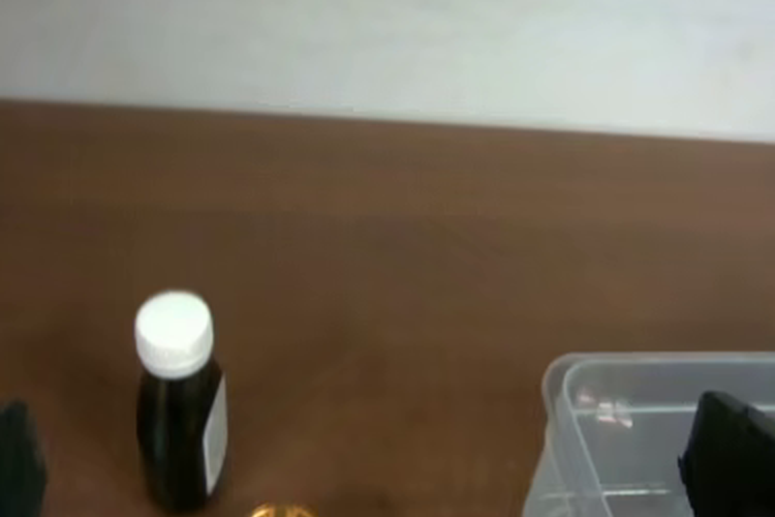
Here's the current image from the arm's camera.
**with the gripper stationary, does the dark bottle need to move left to line up with it?
[a] No [b] Yes**
[a] No

**moving the gripper 11 cm forward: do the fingertips end up past the dark bottle?
[a] Yes [b] No**
[b] No

